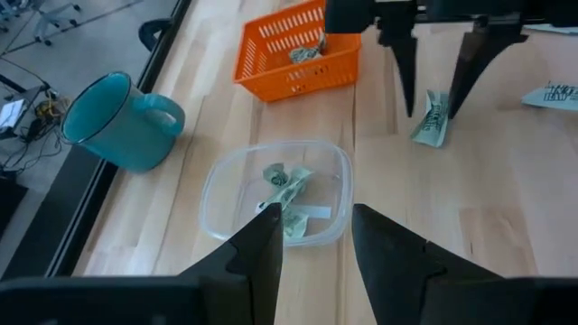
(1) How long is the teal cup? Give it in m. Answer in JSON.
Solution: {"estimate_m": 0.136}
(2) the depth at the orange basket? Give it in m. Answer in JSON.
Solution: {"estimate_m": 0.336}
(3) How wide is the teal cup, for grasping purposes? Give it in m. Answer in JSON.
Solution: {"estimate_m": 0.096}
